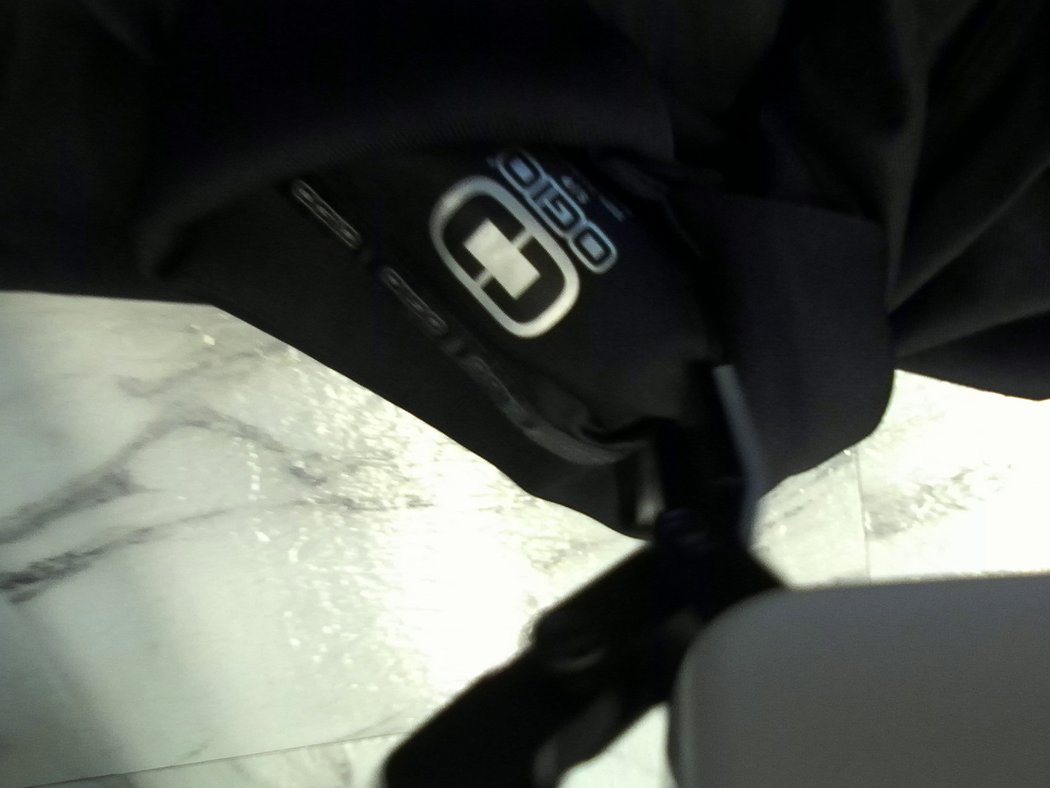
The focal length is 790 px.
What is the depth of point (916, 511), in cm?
26.1
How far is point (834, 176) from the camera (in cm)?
18.8
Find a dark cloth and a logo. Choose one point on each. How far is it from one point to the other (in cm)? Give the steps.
Dark cloth: at (981, 217), depth: about 18.4 cm
Logo: at (499, 250), depth: about 17.9 cm
Gap in the image plane: about 11.2 cm
Depth gap = 18.4 - 17.9 = 0.5 cm
Total distance = sqrt(gap in the image plane^2 + depth gap^2) = sqrt(11.2^2 + 0.5^2) = 11.2 cm
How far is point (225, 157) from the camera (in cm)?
17.7
